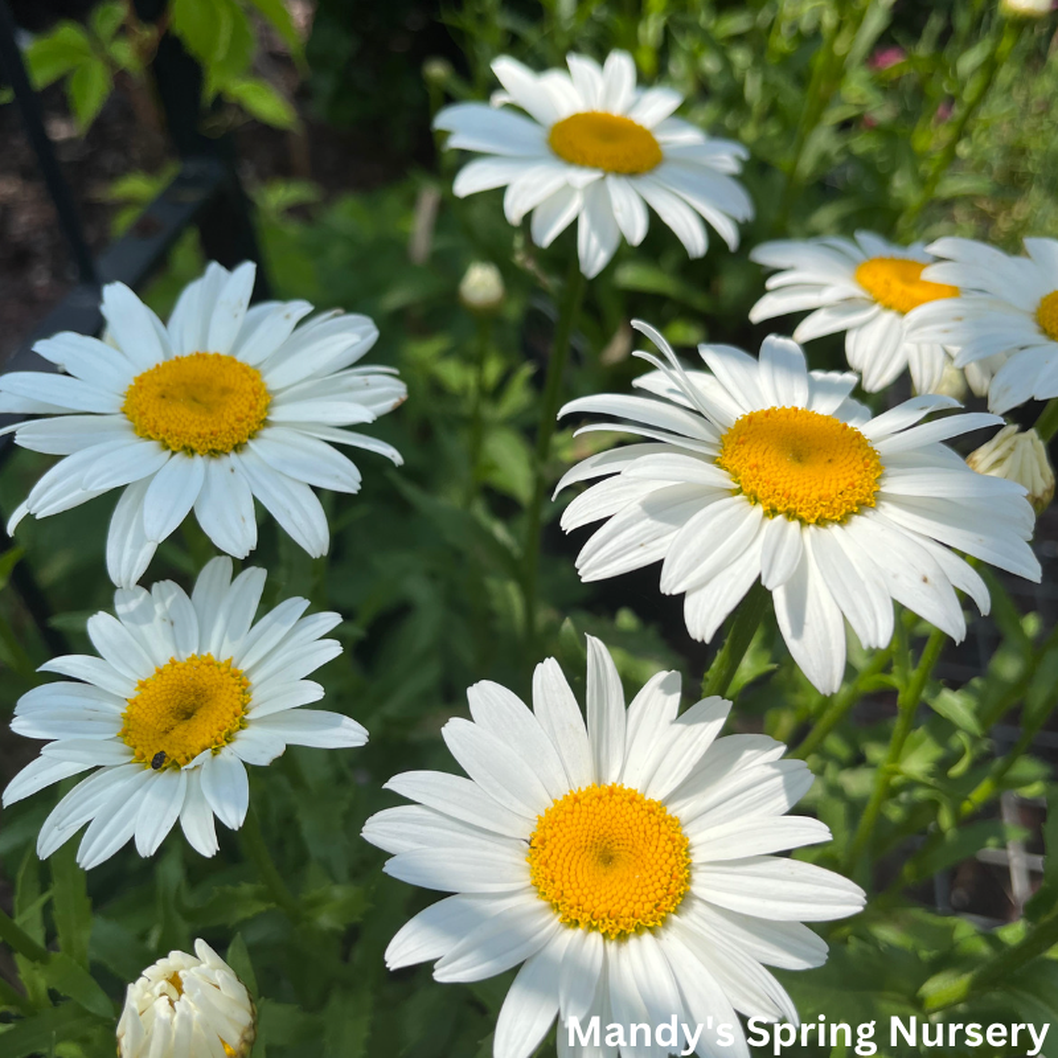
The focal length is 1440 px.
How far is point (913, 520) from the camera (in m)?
0.23
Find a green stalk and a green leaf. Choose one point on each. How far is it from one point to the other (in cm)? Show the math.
Green stalk: pixel (546, 442), depth ≈ 33.0 cm
Green leaf: pixel (70, 905), depth ≈ 25.4 cm
Offset in the image plane ≈ 12.1 cm
Depth offset = 33.0 - 25.4 = 7.6 cm
Total distance = √(offset in the image plane² + depth offset²) = √(12.1² + 7.6²) = 14.3 cm
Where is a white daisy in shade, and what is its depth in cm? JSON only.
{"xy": [792, 501], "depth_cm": 22.9}
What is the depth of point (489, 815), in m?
0.23
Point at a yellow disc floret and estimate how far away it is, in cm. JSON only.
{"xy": [800, 464], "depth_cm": 23.3}
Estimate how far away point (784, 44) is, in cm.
43.7
